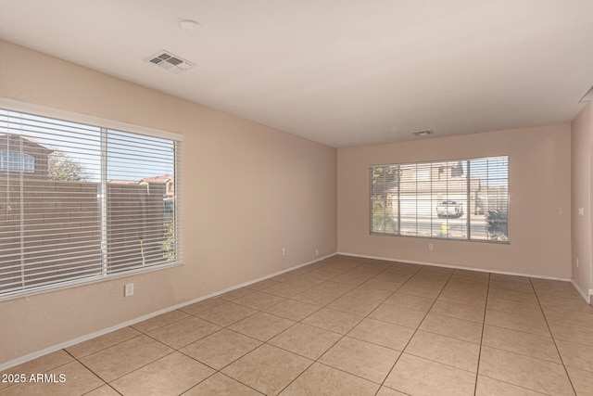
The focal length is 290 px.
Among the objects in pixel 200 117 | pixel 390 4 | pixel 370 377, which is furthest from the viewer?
pixel 200 117

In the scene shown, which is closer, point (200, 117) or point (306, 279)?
point (200, 117)

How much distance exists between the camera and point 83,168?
2770 mm

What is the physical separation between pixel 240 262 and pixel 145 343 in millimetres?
1844

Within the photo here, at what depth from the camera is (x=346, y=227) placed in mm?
6879

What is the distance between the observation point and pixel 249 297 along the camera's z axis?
3969 millimetres

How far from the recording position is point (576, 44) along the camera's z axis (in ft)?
7.54

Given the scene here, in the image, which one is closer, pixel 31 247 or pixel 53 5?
pixel 53 5

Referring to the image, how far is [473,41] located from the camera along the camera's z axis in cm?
226

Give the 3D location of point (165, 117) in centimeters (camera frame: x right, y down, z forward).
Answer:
(-157, -96, 344)

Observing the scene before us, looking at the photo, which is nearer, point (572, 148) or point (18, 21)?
point (18, 21)

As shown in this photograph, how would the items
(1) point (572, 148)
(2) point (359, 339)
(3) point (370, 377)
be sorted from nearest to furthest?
(3) point (370, 377) < (2) point (359, 339) < (1) point (572, 148)

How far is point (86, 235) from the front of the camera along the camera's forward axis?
2.78 meters

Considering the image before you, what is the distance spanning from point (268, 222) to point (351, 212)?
258cm

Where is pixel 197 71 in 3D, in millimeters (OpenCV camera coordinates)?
(-977, -1248, 2852)

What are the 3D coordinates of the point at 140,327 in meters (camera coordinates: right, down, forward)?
(-1.63, 1.35, 3.01)

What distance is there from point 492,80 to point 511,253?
3.48m

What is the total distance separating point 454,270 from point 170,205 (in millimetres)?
5051

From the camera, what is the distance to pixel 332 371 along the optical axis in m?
2.27

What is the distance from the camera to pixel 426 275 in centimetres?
505

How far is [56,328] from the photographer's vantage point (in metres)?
2.56

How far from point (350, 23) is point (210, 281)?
342 centimetres

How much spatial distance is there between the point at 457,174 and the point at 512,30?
3.85m
